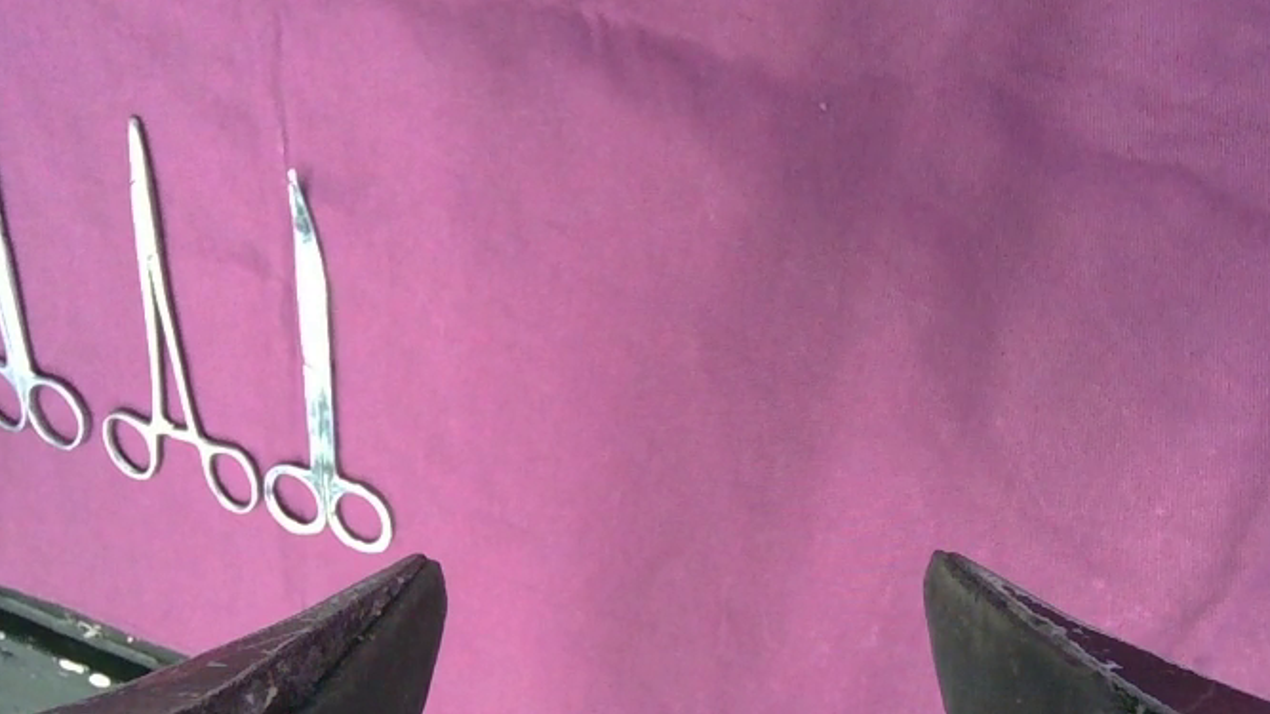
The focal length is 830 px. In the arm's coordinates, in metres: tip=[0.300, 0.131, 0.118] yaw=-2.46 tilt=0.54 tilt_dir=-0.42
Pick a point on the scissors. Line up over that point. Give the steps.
Scissors: at (12, 366)
Going straight down, the gripper lands at: (780, 397)
Gap right in the image ≈ -0.303 m
Gap up in the image ≈ -0.015 m (measured in the arm's xy plane; from this camera angle, the point appears above the landing spot)
Image right, in the arm's axes = (cos(yaw), sin(yaw)) = (cos(-2.46), sin(-2.46)) = (-0.777, -0.630)
Image up, in the arm's axes = (-sin(yaw), cos(yaw)) = (0.630, -0.777)
Move = gap right × image right + gap up × image up = -0.303 × (-0.777, -0.630) + (-0.015) × (0.630, -0.777) = (0.226, 0.203) m
Target = tip + move = (0.300, 0.131) + (0.226, 0.203) = (0.526, 0.334) m
Distance to move = √(0.226² + 0.203²) = 0.304 m
Already lined up (within 0.02 m)? 0.304 ≥ 0.02, so no
